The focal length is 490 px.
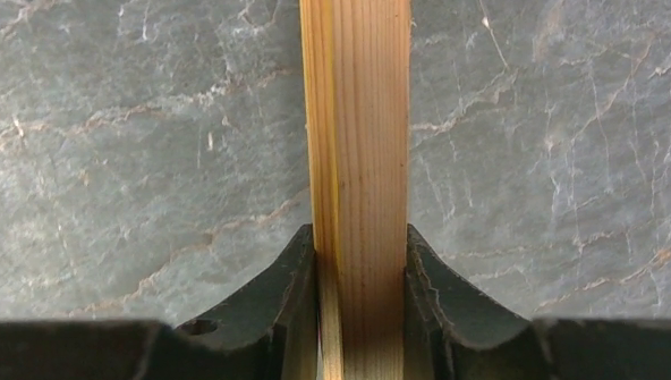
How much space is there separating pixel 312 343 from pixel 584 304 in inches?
7.29

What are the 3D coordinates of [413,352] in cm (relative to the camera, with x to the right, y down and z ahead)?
(1.6, 3.2, 9.7)

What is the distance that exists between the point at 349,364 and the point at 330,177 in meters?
0.05

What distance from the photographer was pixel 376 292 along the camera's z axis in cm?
11.6

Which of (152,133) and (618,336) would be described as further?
(152,133)

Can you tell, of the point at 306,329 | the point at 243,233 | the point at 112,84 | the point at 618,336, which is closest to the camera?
the point at 618,336

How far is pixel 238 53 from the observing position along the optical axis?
0.504ft

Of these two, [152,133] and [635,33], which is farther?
[635,33]

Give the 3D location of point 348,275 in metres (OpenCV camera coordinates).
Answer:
(0.003, 0.019, 0.112)

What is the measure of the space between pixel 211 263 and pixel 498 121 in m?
0.12

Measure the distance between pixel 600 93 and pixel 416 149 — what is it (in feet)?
0.27

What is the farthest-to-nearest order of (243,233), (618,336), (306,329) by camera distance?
(243,233) → (306,329) → (618,336)

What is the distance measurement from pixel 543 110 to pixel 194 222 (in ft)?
0.46

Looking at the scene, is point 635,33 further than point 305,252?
Yes

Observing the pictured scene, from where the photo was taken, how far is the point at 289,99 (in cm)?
16.3

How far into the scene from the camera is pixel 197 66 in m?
0.15

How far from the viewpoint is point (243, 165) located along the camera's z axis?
0.17 meters

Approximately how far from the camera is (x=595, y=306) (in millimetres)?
242

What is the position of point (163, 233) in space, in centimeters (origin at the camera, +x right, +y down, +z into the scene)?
(-5.7, 1.4, 16.9)

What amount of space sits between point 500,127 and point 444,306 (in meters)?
0.12

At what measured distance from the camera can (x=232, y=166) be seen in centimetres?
16.7

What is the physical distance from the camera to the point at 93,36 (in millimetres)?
142

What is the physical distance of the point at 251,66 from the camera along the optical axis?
6.15 inches
